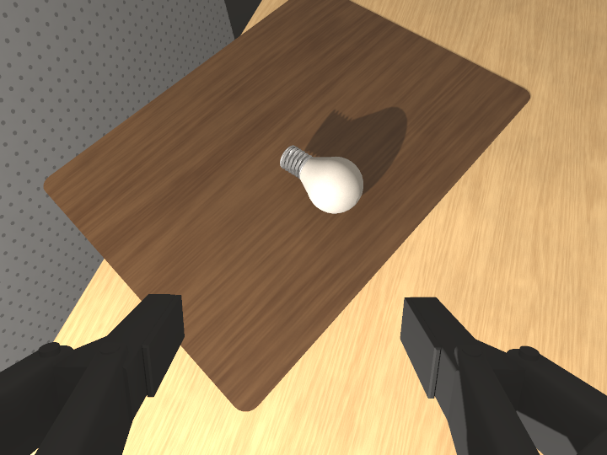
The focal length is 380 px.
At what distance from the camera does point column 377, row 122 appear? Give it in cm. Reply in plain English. Point column 377, row 122 sits 42.1 cm from the camera.
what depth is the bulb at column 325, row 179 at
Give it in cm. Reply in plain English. The bulb at column 325, row 179 is at a depth of 33.3 cm.
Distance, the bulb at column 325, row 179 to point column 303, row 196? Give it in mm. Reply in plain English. Straight-line distance, the bulb at column 325, row 179 to point column 303, row 196: 57 mm.
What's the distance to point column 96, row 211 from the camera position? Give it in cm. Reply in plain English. The distance between the lens and point column 96, row 211 is 39.5 cm.
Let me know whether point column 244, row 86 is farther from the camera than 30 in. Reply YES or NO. NO
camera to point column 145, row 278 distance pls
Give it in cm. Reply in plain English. Point column 145, row 278 appears at a camera distance of 35.9 cm.
